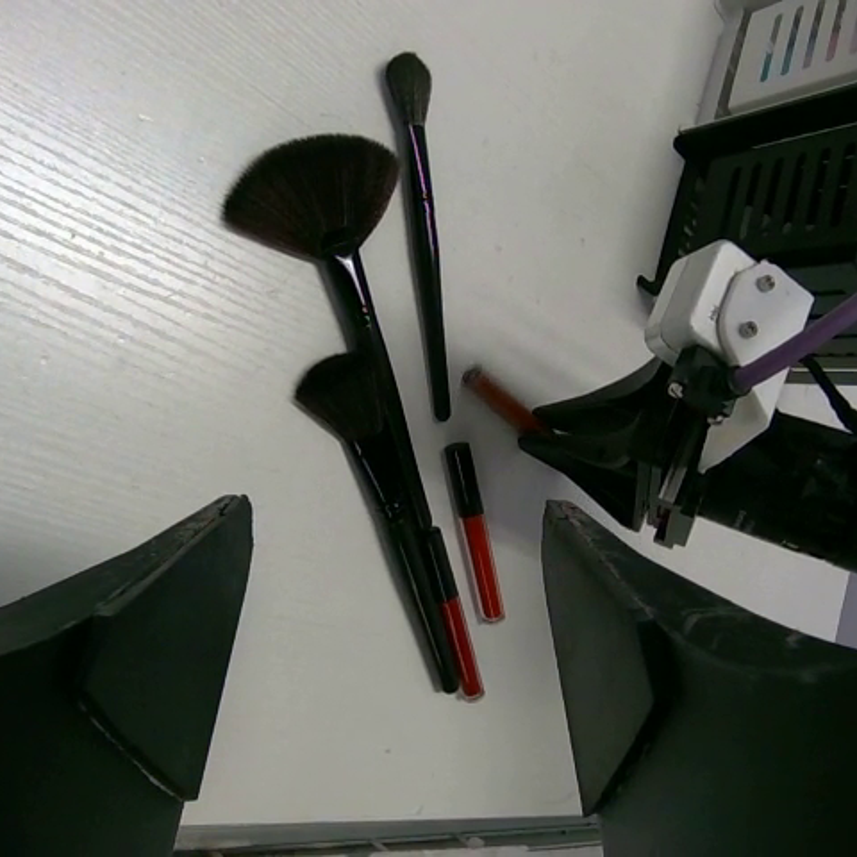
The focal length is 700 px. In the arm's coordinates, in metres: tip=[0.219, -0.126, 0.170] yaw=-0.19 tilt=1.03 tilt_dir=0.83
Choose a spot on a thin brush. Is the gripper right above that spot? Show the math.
Thin brush: at (406, 75)
Spot straight below the gripper: (140, 456)
Error right in the picture: about 0.116 m
Error up in the picture: about 0.168 m
Picture right, in the arm's axes = (cos(yaw), sin(yaw)) = (cos(-0.19), sin(-0.19)) = (0.982, -0.189)
Picture up, in the arm's axes = (-sin(yaw), cos(yaw)) = (0.189, 0.982)
Move = error right * picture right + error up * picture up = 0.116 * (0.982, -0.189) + 0.168 * (0.189, 0.982) = (0.146, 0.143) m
New position = tip + move = (0.219, -0.126) + (0.146, 0.143) = (0.365, 0.017) m
Distance to move = sqrt(0.146^2 + 0.143^2) = 0.204 m
Lined up (within 0.02 m)? 0.204 >= 0.02, so no
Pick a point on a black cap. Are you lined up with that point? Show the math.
Black cap: at (457, 454)
Spot straight below the gripper: (140, 456)
Error right in the picture: about 0.155 m
Error up in the picture: about -0.008 m
Picture right, in the arm's axes = (cos(yaw), sin(yaw)) = (cos(-0.19), sin(-0.19)) = (0.982, -0.189)
Picture up, in the arm's axes = (-sin(yaw), cos(yaw)) = (0.189, 0.982)
Move = error right * picture right + error up * picture up = 0.155 * (0.982, -0.189) + (-0.008) * (0.189, 0.982) = (0.151, -0.037) m
New position = tip + move = (0.219, -0.126) + (0.151, -0.037) = (0.370, -0.163) m
Distance to move = sqrt(0.151^2 + (-0.037)^2) = 0.155 m
Lined up (within 0.02 m)? 0.155 >= 0.02, so no
